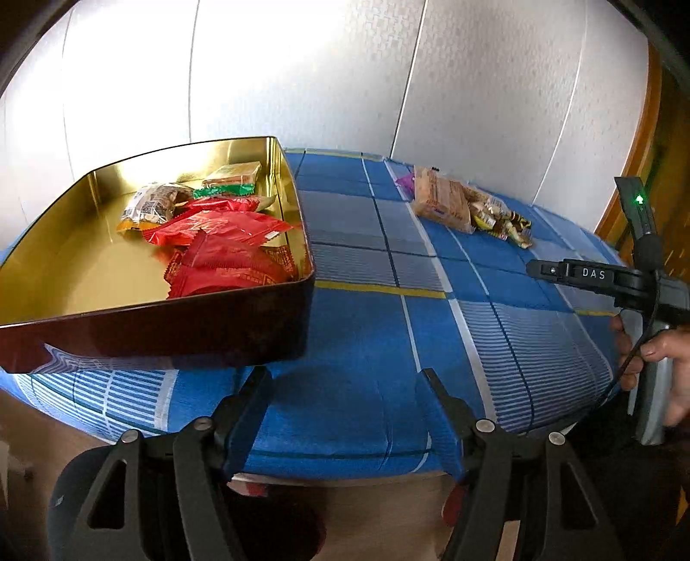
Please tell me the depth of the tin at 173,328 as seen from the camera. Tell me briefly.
3.5 inches, roughly.
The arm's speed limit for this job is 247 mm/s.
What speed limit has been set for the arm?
The arm's speed limit is 247 mm/s.
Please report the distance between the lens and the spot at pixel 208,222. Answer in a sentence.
Its depth is about 6.4 inches.
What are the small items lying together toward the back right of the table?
They look like small packaged snacks in wrappers.
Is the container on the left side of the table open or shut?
The container on the left is open.
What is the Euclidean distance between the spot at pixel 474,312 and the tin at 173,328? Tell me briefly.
approx 7.4 inches
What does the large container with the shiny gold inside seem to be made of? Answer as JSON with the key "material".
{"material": "metal"}
